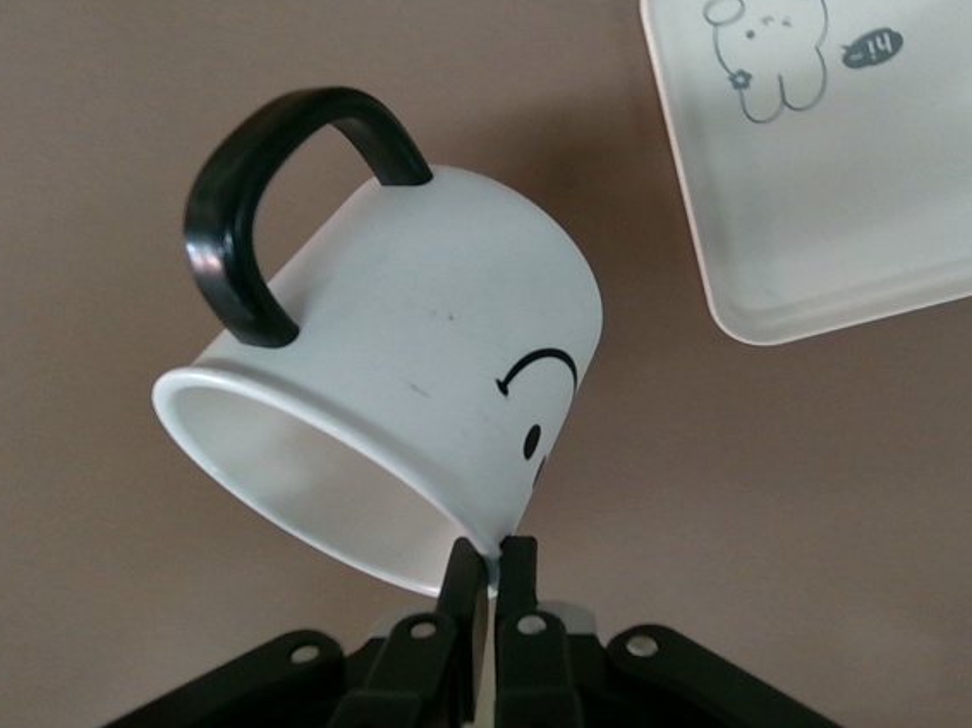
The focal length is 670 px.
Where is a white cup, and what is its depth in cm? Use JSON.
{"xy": [388, 426], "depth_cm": 13.0}
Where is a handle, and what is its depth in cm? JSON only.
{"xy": [229, 188], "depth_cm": 11.3}
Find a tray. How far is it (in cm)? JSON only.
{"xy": [859, 59], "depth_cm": 31.8}
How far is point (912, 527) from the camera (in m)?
0.443
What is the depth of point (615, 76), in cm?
32.6
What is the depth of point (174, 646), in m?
0.512
